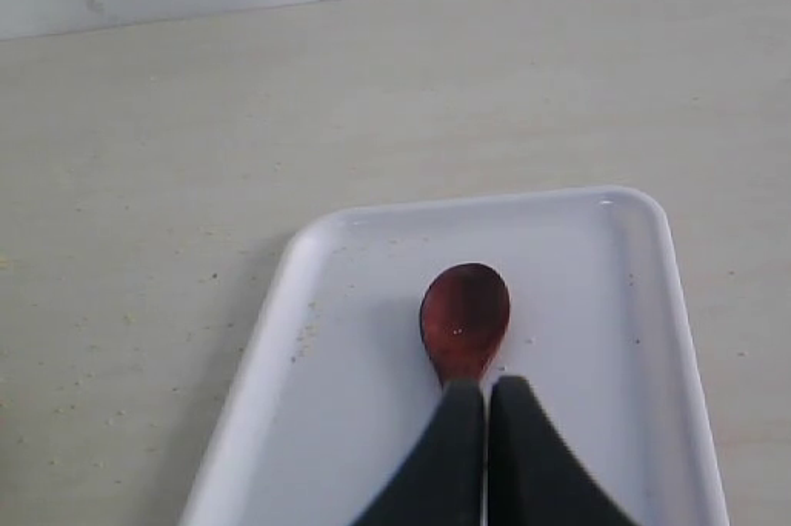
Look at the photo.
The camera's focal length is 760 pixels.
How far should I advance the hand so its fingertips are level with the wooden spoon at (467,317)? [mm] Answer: 198 millimeters
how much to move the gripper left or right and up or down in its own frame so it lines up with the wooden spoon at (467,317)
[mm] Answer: 7 millimeters left / 82 millimeters down
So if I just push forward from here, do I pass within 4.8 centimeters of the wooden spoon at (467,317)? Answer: no
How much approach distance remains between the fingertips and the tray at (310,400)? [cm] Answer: 18.5 centimeters
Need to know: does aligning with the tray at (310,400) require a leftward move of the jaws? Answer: yes
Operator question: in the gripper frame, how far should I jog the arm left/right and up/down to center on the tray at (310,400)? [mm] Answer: 76 millimeters left / 115 millimeters down
